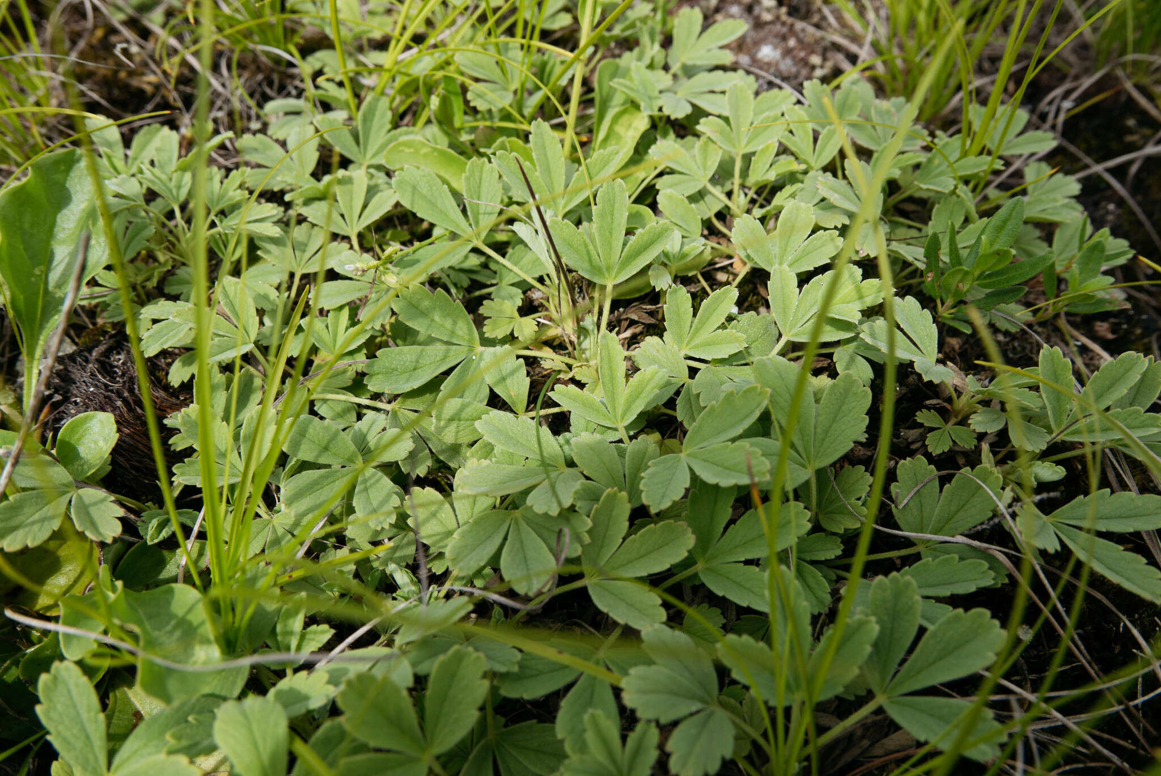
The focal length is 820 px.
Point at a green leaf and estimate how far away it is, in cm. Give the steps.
Position in the image: (177, 643)
Edges: (134, 590), (227, 697)
Size in pixels = sqrt((227 - 134)^2 + (697 - 590)^2) = 142 px
Actual size: about 3.0 cm
Distance = focal length * actual size / size in pixels = 820 * 3.0 / 142 = 17.3 cm
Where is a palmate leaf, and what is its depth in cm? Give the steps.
Position in the image: (630, 560)
Edges: (622, 492), (634, 626)
Size in pixels = sqrt((634 - 622)^2 + (626 - 492)^2) = 135 px
Actual size: about 2.9 cm
Distance = focal length * actual size / size in pixels = 820 * 2.9 / 135 = 17.6 cm
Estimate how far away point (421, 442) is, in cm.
21.0
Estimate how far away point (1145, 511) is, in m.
0.18
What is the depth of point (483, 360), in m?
0.22
